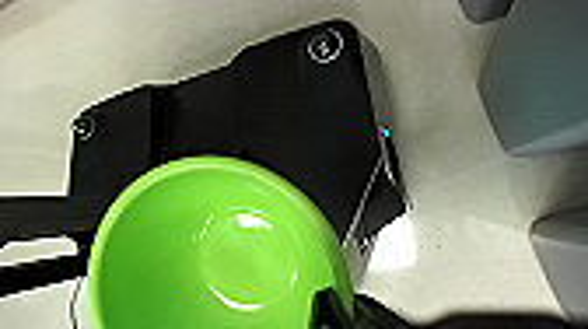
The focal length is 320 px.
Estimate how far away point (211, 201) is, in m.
0.174
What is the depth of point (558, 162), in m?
0.609
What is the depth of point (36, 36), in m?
1.229
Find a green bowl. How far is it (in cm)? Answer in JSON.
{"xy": [218, 246], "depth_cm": 17.8}
